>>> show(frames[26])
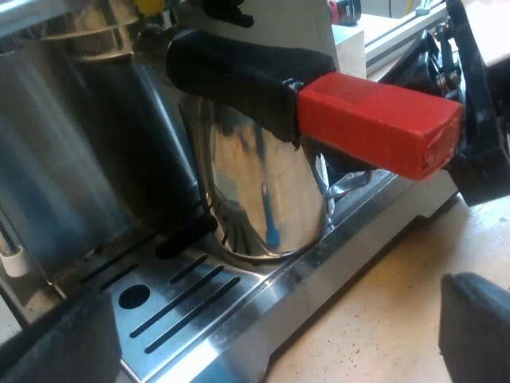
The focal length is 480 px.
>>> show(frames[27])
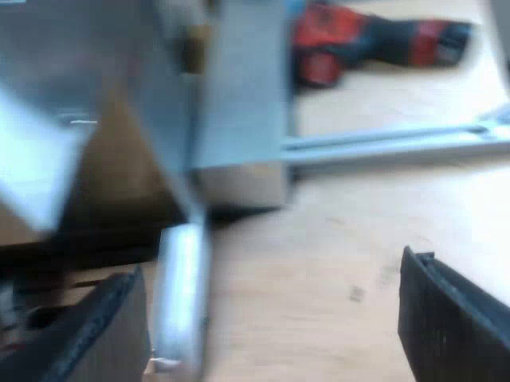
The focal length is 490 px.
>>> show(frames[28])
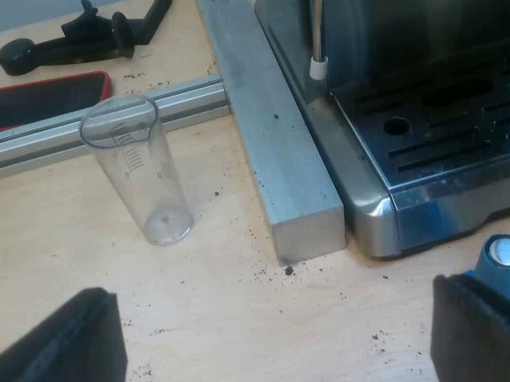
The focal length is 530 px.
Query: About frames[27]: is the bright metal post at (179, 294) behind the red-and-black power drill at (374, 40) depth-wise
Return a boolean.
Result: false
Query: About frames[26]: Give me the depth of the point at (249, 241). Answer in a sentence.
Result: That's 28.4 cm.
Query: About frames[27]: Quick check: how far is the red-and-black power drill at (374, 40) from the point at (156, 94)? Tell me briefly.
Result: ~29.0 cm
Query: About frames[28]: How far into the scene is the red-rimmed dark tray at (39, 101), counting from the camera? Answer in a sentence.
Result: It's 54.1 cm away.
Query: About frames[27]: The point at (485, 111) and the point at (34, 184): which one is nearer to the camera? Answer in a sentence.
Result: The point at (34, 184) is the nearer one.
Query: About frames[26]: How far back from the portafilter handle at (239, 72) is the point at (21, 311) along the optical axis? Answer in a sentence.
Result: It's 12.7 cm deeper.
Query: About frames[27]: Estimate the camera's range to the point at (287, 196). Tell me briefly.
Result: About 47.9 cm from the camera.
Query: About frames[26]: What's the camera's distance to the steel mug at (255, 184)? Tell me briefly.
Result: Estimated at 26.0 cm.
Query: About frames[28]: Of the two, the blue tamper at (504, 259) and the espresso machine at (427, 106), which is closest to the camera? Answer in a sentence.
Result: The blue tamper is closer to the camera.
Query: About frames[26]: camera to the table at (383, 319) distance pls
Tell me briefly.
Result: Approximately 31.3 cm.
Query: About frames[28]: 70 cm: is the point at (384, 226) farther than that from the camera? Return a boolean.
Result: false
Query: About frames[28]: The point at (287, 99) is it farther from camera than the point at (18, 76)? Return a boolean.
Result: false
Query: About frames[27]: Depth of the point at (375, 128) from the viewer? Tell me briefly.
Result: Depth: 51.6 cm.
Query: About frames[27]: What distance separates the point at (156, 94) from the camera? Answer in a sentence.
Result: I'd say 36.4 cm.
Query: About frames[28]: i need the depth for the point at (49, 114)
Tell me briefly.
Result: Depth: 52.3 cm.
